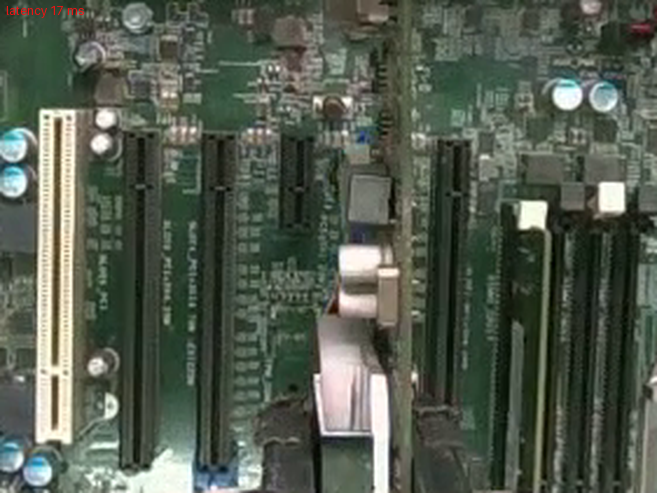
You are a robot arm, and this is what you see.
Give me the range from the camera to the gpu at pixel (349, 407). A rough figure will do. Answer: ~140 millimetres
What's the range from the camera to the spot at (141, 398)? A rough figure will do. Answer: ~242 millimetres
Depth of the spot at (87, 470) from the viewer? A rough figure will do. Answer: ~249 millimetres
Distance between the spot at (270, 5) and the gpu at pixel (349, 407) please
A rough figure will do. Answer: ~132 millimetres
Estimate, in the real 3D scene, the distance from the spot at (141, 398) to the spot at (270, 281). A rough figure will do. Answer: ~45 millimetres
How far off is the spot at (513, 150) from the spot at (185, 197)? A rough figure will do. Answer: ~88 millimetres
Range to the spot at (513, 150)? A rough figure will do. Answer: ~247 millimetres
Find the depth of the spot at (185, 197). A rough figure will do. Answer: ~242 millimetres
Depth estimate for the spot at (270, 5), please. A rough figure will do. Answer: ~237 millimetres
